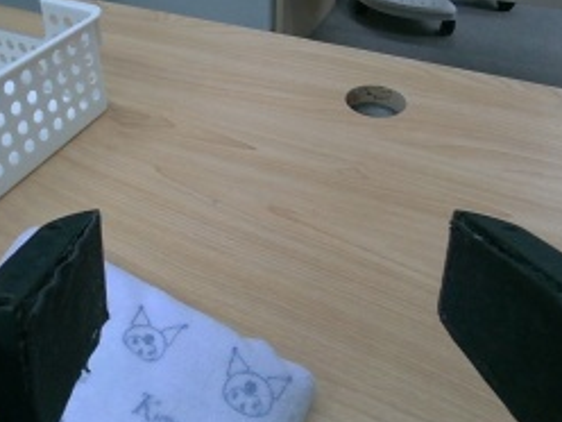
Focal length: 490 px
Please give distance of the spot at (488, 311) from the spot at (522, 316). In mm, please. Just the number. 8
Give an estimate of the distance between the spot at (379, 98) and the spot at (268, 5). In mm, please. Just the number. 1168
So how far away from us is the spot at (390, 216) in this picture, in mm? Just the number. 321
Give me the direct distance from the spot at (488, 225) to the spot at (125, 370). In mm, please. Just the number. 168
Which one is deeper in the image, the spot at (379, 98) or the spot at (268, 5)? spot at (268, 5)
Between the spot at (488, 225) and the spot at (125, 370), which is further from where the shot was taken? spot at (125, 370)
what is distance of the spot at (488, 311) to the camera
In mm, please. Just the number. 87
